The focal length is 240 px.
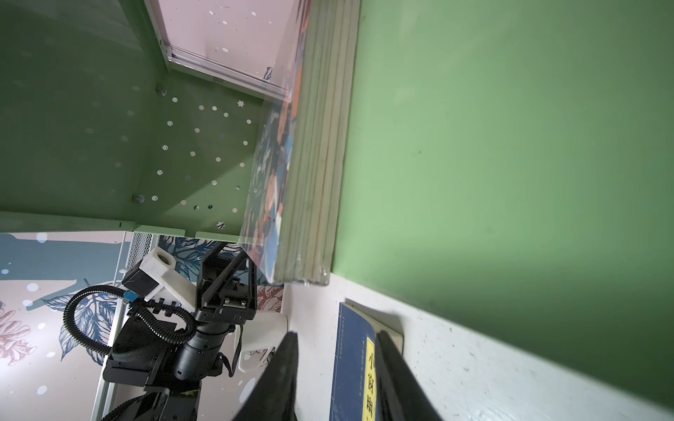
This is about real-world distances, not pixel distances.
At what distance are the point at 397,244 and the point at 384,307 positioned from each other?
8.61 inches

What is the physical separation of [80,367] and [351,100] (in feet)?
2.733

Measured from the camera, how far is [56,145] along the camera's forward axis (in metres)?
0.250

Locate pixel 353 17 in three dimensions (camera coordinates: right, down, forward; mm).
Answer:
(9, -90, 120)

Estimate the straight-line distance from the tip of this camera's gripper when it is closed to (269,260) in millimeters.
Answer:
42

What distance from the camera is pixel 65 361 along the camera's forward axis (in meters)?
0.534

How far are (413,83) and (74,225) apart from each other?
349mm

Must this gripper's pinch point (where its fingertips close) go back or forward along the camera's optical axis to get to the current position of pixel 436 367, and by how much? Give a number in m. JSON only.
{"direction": "forward", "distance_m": 0.100}

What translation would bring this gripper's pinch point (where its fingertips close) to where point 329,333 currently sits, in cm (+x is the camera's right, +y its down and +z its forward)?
(-0.8, 13.6, 27.6)

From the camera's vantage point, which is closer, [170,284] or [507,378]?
[507,378]

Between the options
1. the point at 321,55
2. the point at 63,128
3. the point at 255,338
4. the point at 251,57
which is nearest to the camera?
the point at 321,55

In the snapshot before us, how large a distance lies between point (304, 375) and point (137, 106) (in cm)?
47.1

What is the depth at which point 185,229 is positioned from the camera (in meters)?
0.295

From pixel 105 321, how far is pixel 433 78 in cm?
81.6

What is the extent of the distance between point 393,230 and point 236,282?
29.0 cm

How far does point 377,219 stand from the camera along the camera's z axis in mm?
81

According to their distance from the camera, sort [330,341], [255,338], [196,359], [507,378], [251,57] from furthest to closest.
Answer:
1. [251,57]
2. [255,338]
3. [330,341]
4. [196,359]
5. [507,378]

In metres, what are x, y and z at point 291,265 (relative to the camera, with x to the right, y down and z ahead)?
(-0.018, 0.023, 0.098)

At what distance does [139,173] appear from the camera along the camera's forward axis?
281mm

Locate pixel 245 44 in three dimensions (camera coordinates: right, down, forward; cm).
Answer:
(-22.0, -36.9, 57.3)

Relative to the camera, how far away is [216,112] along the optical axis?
0.321 meters

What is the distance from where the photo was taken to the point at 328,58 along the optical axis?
113 mm

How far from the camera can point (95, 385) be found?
55.1cm

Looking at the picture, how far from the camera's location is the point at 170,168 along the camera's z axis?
29.4cm

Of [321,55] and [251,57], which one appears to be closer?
[321,55]

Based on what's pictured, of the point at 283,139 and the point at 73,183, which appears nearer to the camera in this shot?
the point at 283,139

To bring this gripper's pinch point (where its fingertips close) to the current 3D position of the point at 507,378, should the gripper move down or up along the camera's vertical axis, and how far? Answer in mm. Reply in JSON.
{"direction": "down", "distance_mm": 51}
